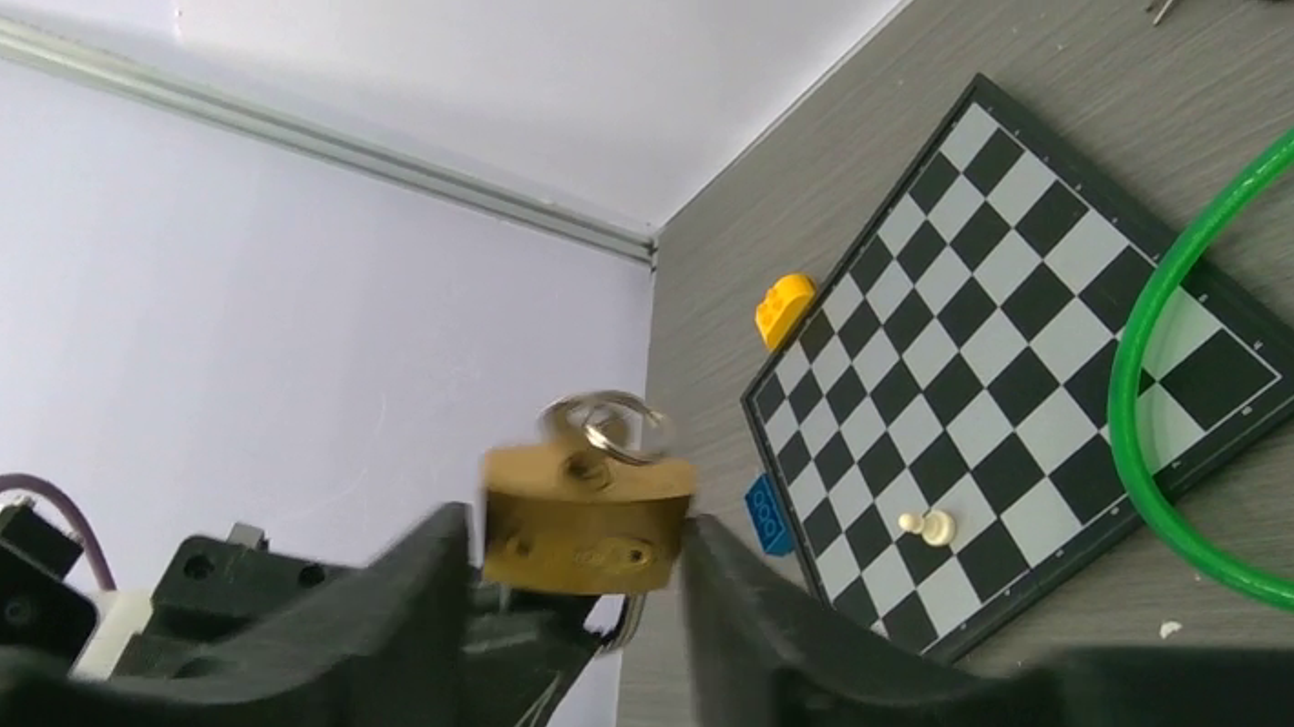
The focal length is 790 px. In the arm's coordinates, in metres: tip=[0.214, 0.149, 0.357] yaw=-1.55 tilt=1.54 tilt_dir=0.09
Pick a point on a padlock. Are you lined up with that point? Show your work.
Padlock: at (589, 498)
Going straight down, the gripper lands at: (575, 527)
Error right in the picture ≈ 0.013 m
Error up in the picture ≈ -0.001 m
Picture right, in the arm's axes = (cos(yaw), sin(yaw)) = (cos(-1.55), sin(-1.55)) = (0.021, -1.000)
Picture up, in the arm's axes = (-sin(yaw), cos(yaw)) = (1.000, 0.021)
Move = error right · picture right + error up · picture up = 0.013 · (0.021, -1.000) + (-0.001) · (1.000, 0.021) = (-0.001, -0.013) m
New position = tip + move = (0.214, 0.149) + (-0.001, -0.013) = (0.213, 0.136) m
Distance to move = √((-0.001)² + (-0.013)²) = 0.013 m
Lined up (within 0.02 m)? 0.013 < 0.02, so yes
